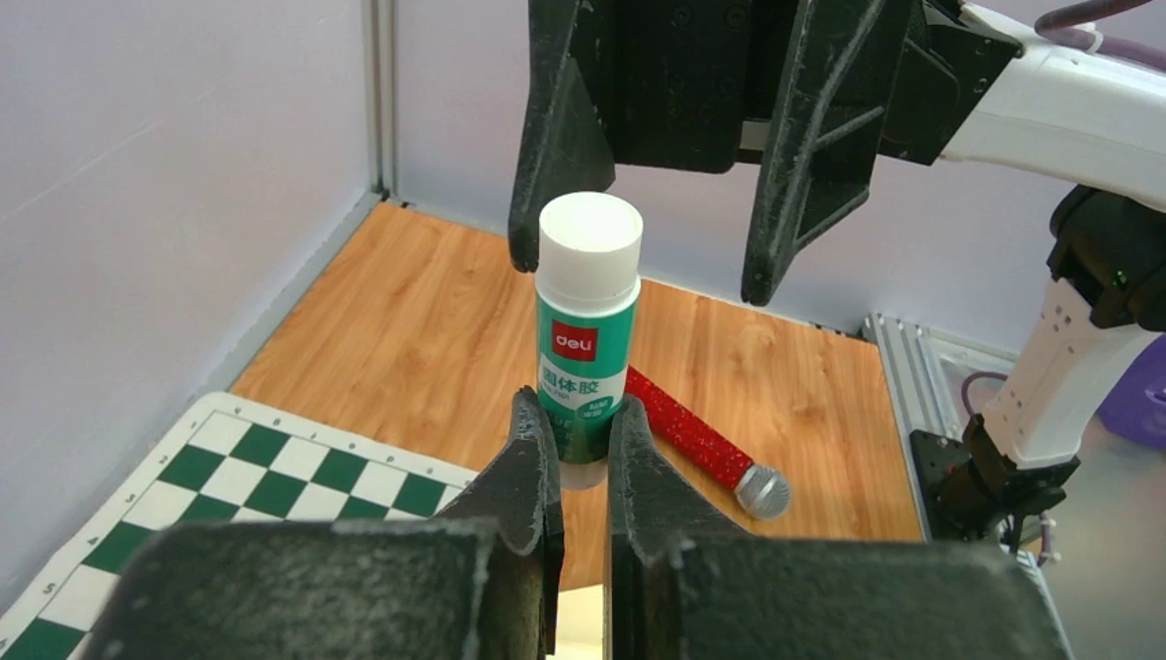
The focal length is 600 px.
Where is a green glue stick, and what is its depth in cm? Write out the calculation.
Location: (589, 223)
Opposite edges: (582, 489), (590, 193)
Size in pixels = √((590 − 582)² + (489 − 193)²) = 296 px
Physical size ≈ 5.0 cm
Distance from the camera = focal length × physical size ÷ size in pixels = 600 × 5.0 ÷ 296 = 10.1 cm
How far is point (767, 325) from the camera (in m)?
0.797
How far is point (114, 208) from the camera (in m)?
0.409
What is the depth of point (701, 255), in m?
0.850
